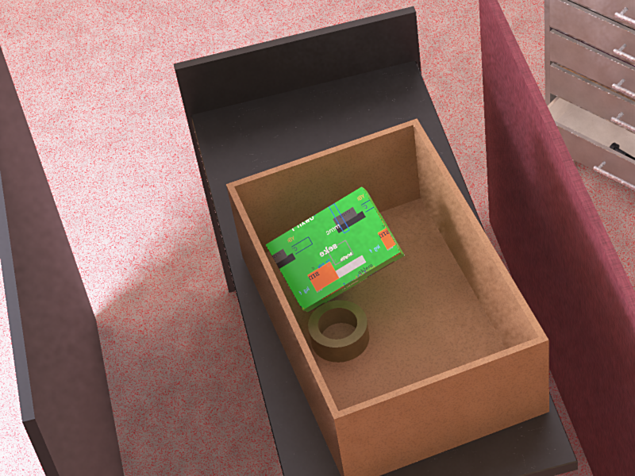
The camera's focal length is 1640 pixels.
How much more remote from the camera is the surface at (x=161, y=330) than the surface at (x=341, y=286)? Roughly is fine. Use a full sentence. Along the optical axis, the surface at (x=161, y=330) is offset behind the surface at (x=341, y=286) by 0.9 m.
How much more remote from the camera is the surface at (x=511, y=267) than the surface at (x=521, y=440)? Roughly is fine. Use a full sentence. Along the optical axis, the surface at (x=511, y=267) is offset behind the surface at (x=521, y=440) by 1.0 m.
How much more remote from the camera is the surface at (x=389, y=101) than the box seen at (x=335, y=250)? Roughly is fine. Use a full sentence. Along the optical axis, the surface at (x=389, y=101) is offset behind the box seen at (x=335, y=250) by 0.5 m.
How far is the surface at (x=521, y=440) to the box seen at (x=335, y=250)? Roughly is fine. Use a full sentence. The Euclidean distance from the surface at (x=521, y=440) to the box seen at (x=335, y=250) measures 0.5 m.
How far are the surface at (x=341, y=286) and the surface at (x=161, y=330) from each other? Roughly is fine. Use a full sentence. In the real scene, the surface at (x=341, y=286) and the surface at (x=161, y=330) are separated by 1.0 m, point to point.
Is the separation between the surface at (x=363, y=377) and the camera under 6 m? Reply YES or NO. YES
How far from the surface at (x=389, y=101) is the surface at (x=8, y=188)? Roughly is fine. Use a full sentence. The direct distance between the surface at (x=8, y=188) and the surface at (x=389, y=101) works out to 1.0 m.
